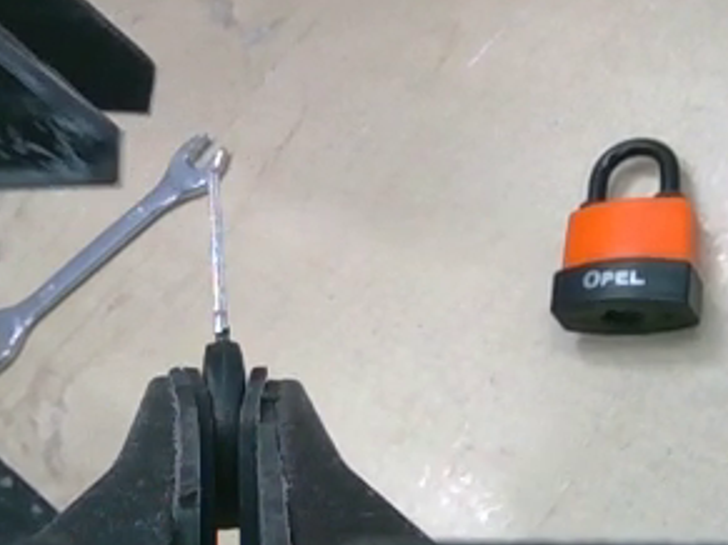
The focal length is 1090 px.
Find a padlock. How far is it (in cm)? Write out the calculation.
Position in the image: (631, 278)
Edges: (566, 236), (696, 236)
Apparent size = 696 - 566 = 130 px
Actual size ≈ 4.2 cm
Depth = focal length × actual size / apparent size = 1090 × 4.2 / 130 = 35.2 cm
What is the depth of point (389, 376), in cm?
41.4
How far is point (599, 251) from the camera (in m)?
0.36
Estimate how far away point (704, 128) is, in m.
0.39
